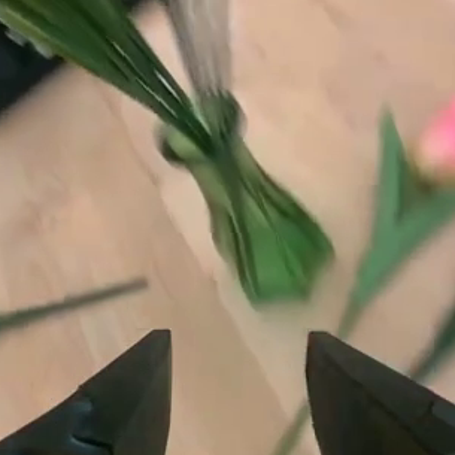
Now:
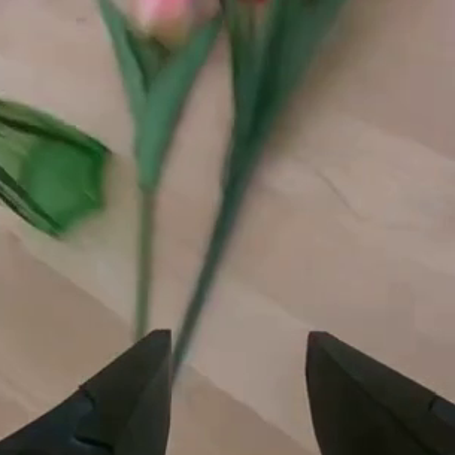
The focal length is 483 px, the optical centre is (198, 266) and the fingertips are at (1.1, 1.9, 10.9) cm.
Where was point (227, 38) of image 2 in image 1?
out of view
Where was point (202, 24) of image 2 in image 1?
out of view
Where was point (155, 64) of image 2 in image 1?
[414, 198]
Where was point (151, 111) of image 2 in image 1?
[392, 236]
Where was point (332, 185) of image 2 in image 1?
out of view
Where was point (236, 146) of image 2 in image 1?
out of view
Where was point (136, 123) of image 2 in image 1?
[370, 239]
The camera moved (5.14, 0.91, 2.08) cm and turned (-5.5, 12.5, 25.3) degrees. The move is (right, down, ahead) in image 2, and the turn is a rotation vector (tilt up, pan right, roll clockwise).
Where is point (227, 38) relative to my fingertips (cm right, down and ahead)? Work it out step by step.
In image 1: out of view, so can't triangulate
Estimated depth: about 25.6 cm
Right of the camera = (x - centre x) * depth / focal length = (227 - 198) * 25.6 / 483 = 1.5 cm
Down from the camera = (y - centre y) * depth / focal length = (38 - 266) * 25.6 / 483 = -12.1 cm
Offset = (right, down, depth) - fingertips = (1.5, -12.1, 25.6) - (1.1, 1.9, 10.9) = (0.4, -14.0, 14.7) cm
Between the fingers? no
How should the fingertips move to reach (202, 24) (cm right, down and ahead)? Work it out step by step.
In image 1: out of view, so can't triangulate
Estimated depth: about 25.4 cm
Right of the camera = (x - centre x) * depth / focal length = (202 - 198) * 25.4 / 483 = 0.2 cm
Down from the camera = (y - centre y) * depth / focal length = (24 - 266) * 25.4 / 483 = -12.7 cm
Offset = (right, down, depth) - fingertips = (0.2, -12.7, 25.4) - (1.1, 1.9, 10.9) = (-0.9, -14.6, 14.5) cm
Between the fingers? no
